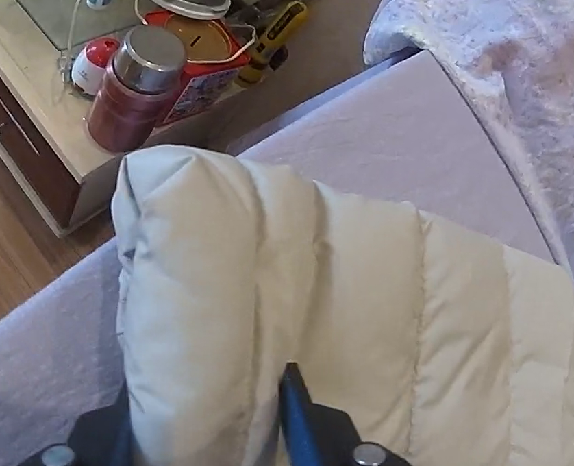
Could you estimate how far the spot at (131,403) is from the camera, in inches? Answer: 3.4 in
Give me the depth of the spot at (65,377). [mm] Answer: 107 mm
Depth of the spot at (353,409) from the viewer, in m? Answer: 0.131 m
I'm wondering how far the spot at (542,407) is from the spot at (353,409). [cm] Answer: 16.2 cm
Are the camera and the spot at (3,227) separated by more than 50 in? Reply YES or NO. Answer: NO
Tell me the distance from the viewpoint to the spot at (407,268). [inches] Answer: 6.5 in
